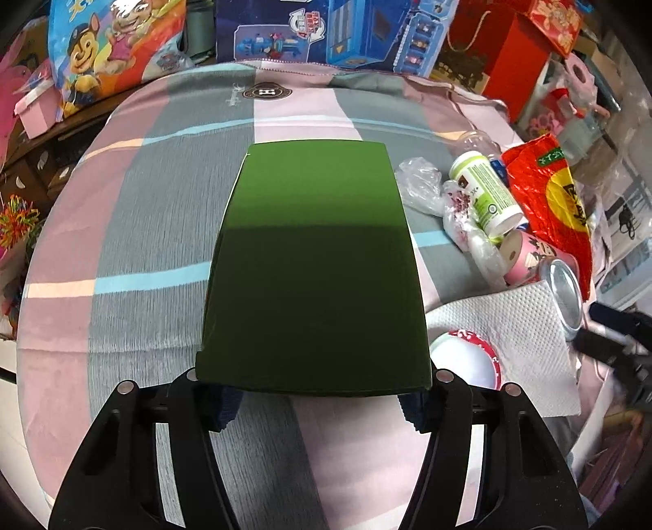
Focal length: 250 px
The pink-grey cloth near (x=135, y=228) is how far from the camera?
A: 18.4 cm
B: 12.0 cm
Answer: A
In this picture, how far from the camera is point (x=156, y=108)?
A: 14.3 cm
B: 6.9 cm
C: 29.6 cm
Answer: C
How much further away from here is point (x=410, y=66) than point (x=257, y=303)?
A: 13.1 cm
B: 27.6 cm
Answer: B
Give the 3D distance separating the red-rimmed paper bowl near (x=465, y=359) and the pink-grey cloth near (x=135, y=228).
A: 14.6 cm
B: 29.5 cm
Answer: B
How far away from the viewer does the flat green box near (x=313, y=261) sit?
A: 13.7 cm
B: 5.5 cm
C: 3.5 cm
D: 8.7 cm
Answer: D
